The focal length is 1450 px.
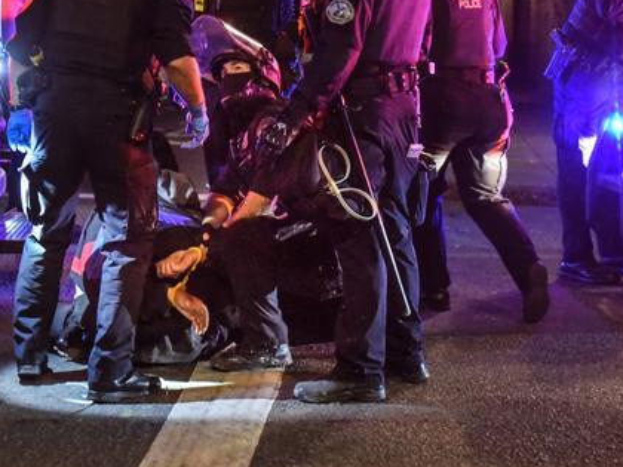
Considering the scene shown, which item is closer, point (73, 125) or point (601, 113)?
point (73, 125)

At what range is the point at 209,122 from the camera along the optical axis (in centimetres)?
609

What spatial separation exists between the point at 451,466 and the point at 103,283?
1.52 metres

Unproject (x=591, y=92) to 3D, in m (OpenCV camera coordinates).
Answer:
(1.40, -0.70, 7.15)

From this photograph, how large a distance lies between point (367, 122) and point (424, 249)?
5.64 ft

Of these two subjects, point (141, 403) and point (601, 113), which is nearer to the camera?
point (141, 403)

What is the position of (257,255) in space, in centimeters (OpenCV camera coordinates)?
(-21, 9, 578)

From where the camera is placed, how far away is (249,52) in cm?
598

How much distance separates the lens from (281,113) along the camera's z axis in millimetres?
5137

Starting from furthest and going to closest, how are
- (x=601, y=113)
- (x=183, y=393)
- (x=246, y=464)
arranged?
(x=601, y=113)
(x=183, y=393)
(x=246, y=464)

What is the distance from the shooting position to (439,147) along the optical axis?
642 centimetres

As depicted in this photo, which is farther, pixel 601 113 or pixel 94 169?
pixel 601 113

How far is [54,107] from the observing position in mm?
5156

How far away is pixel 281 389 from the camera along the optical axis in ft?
18.2

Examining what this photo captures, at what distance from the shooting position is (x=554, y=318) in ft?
22.1

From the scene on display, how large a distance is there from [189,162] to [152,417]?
7618 millimetres

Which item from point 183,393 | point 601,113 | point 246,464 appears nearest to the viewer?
point 246,464

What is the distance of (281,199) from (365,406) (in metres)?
0.81

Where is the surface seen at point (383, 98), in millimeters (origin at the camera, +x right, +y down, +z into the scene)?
(264, -495, 5288)

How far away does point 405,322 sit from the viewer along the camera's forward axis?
219 inches

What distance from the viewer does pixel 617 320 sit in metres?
6.62

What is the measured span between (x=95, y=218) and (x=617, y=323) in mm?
2415

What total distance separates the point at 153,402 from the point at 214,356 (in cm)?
60
